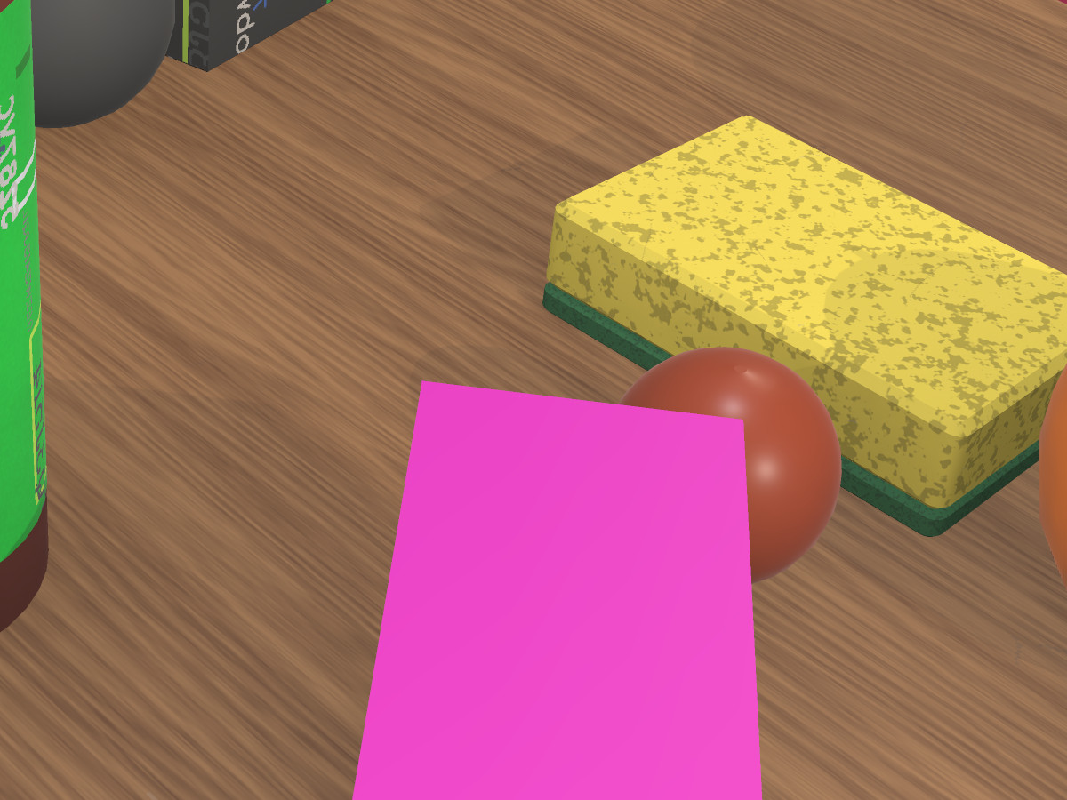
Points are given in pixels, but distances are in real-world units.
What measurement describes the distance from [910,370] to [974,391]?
0.013 metres

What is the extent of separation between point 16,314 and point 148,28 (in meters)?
0.159

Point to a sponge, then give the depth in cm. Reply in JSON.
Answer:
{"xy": [830, 303], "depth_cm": 40.9}

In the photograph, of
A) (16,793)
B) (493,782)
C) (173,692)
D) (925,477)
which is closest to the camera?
(493,782)

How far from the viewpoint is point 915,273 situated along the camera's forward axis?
1.383ft

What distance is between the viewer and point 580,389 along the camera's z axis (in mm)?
422

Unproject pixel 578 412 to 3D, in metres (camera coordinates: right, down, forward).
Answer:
(0.007, 0.002, 0.304)

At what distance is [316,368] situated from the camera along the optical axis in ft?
1.372

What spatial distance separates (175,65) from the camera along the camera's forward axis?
0.515m

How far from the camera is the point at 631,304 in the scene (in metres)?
0.425

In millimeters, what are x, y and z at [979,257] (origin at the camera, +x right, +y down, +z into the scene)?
(92, -29, 430)

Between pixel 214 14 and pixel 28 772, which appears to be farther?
pixel 214 14

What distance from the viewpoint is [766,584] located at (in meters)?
0.379

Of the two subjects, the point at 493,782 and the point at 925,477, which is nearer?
the point at 493,782

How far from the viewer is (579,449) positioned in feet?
0.974

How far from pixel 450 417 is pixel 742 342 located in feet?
0.396

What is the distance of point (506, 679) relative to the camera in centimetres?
25.7

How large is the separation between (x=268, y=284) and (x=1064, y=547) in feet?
0.583
